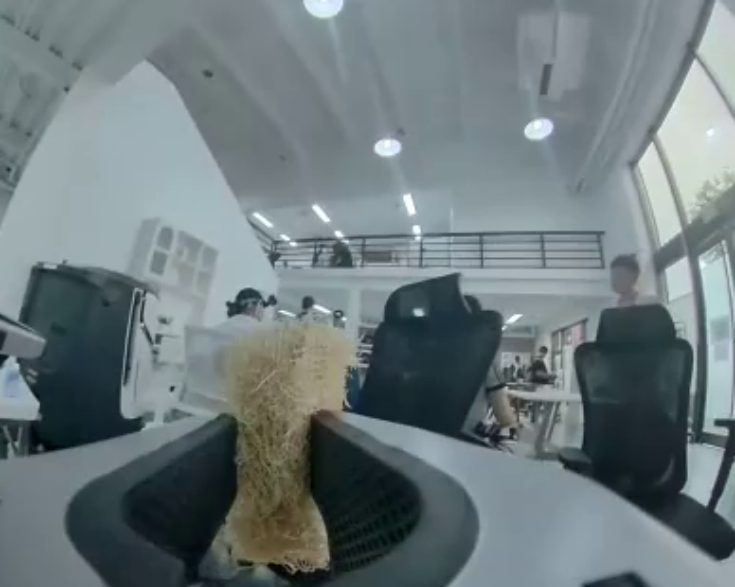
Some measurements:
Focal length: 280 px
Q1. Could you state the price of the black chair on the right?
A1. The photo cannot show its price.

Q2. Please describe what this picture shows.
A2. A tan, fibrous object is at a dark gripper above a pale surface in a bright, high-ceilinged office with black mesh chairs, several people and an upper level with a railing.

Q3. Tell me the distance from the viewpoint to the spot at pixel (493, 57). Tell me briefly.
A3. It's roughly 3.87 metres from the lens.

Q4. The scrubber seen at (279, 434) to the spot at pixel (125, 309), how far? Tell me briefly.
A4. Looks like 1.59 metres.

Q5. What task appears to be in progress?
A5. A gripper appears to be grasping or handling a tan, fibrous object.

